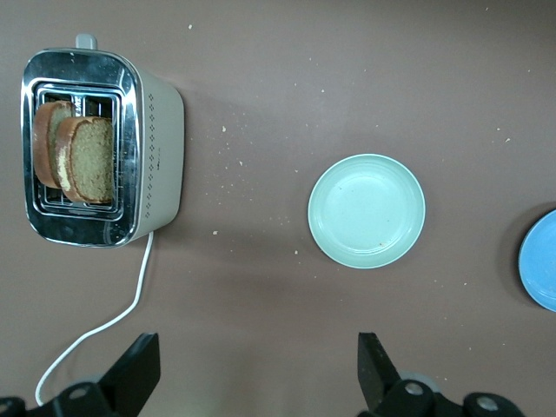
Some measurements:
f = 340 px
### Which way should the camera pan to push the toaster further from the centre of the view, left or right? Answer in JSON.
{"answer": "right"}

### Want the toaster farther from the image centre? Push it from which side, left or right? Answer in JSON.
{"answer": "right"}

